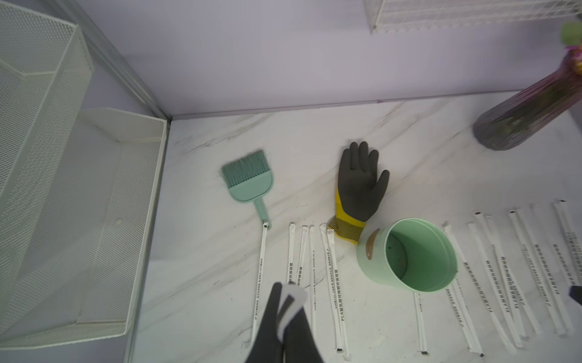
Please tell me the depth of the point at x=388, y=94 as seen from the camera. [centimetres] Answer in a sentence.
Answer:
The point at x=388, y=94 appears at a camera distance of 59.7 centimetres.
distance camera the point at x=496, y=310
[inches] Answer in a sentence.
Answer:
The camera sees the point at x=496, y=310 at a depth of 16.1 inches.
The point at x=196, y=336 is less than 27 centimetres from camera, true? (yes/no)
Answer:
No.
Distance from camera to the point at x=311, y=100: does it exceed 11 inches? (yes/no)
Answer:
Yes.
